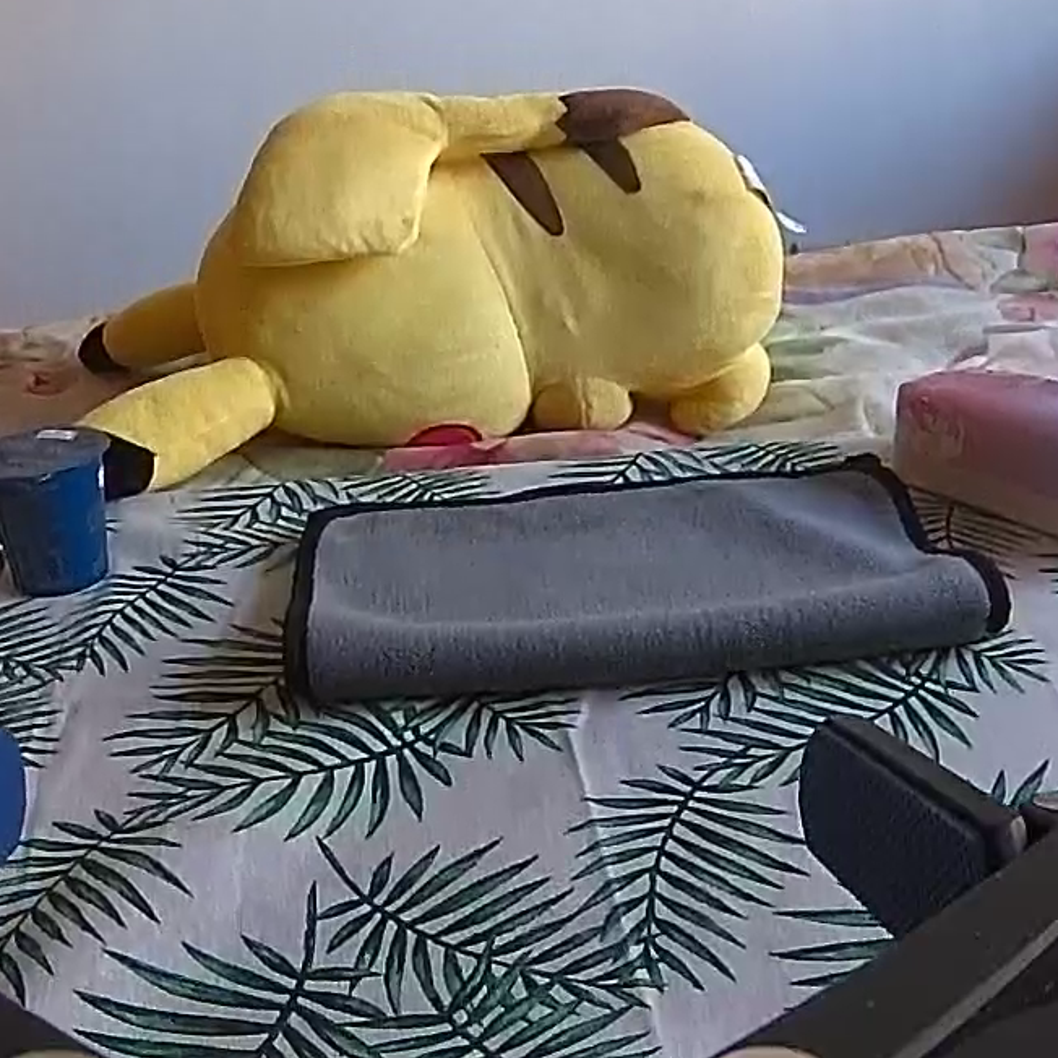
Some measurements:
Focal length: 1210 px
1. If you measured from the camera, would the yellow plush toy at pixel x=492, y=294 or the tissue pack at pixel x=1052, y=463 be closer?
the tissue pack
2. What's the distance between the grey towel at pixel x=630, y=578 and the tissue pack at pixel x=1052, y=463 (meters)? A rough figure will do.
0.22 meters
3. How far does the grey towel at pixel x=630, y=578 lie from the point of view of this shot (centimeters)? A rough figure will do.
52 centimeters
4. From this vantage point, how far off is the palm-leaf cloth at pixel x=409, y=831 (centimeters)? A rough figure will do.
38 centimeters
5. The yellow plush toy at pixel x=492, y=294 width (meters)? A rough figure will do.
0.22 meters
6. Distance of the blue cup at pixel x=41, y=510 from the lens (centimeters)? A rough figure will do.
54 centimeters
